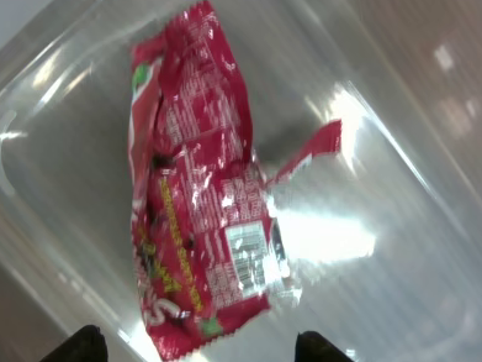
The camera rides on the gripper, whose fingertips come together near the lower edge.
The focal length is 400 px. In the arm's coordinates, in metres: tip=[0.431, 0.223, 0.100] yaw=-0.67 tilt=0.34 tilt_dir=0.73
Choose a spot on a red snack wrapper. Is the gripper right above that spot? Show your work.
Red snack wrapper: pixel (207, 247)
Going straight down, the gripper lands at: (189, 264)
Error right in the image: about 0.008 m
Error up in the image: about 0.008 m
Image right, in the arm's axes = (cos(yaw), sin(yaw)) = (cos(-0.67), sin(-0.67)) = (0.784, -0.621)
Image up, in the arm's axes = (-sin(yaw), cos(yaw)) = (0.621, 0.784)
Move = error right * image right + error up * image up = 0.008 * (0.784, -0.621) + 0.008 * (0.621, 0.784) = (0.011, 0.001) m
Target = tip + move = (0.431, 0.223) + (0.011, 0.001) = (0.442, 0.224) m
Distance to move = sqrt(0.011^2 + 0.001^2) = 0.011 m
Lined up (within 0.02 m)? 0.011 < 0.02, so yes
